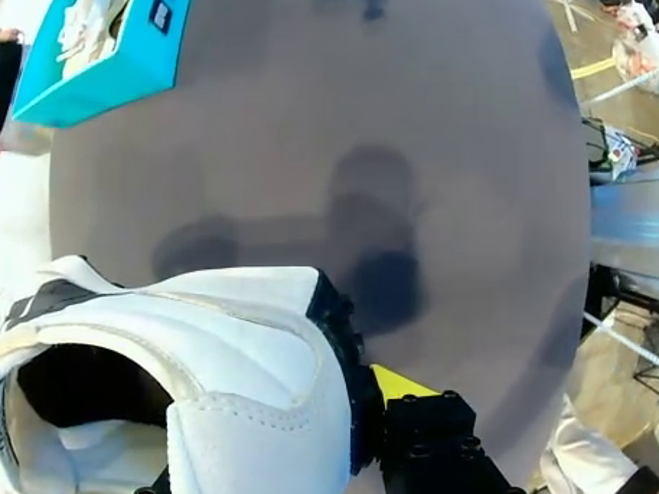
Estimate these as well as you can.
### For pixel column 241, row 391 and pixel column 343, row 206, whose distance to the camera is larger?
pixel column 343, row 206

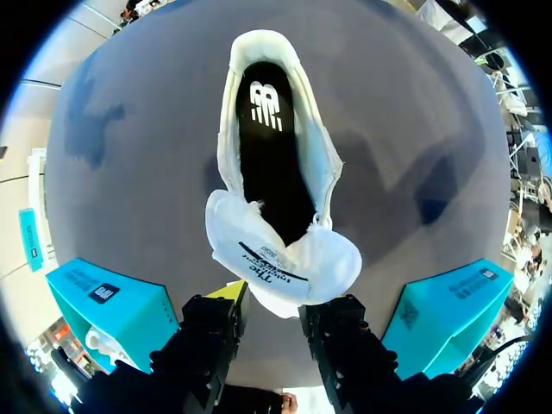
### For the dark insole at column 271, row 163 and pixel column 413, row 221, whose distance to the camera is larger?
pixel column 413, row 221

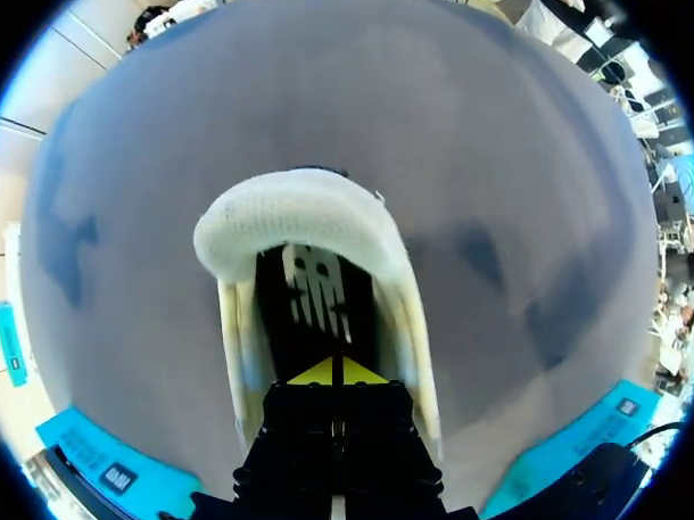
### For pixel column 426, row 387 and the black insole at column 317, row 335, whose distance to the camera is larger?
black insole at column 317, row 335

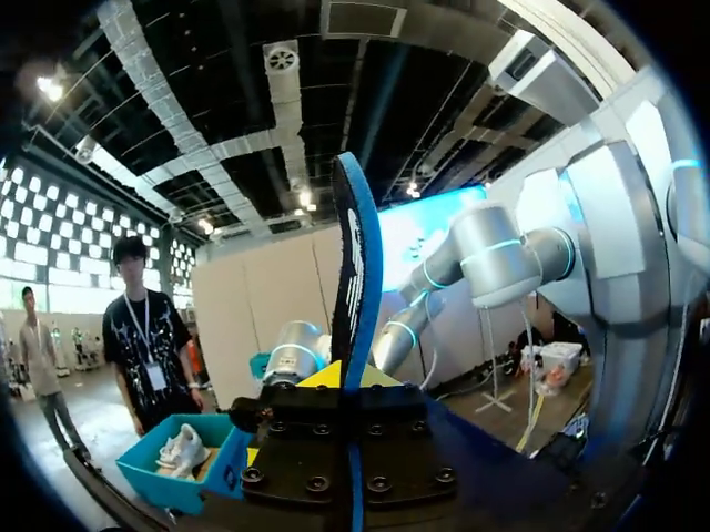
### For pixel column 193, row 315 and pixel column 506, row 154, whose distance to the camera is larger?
pixel column 506, row 154

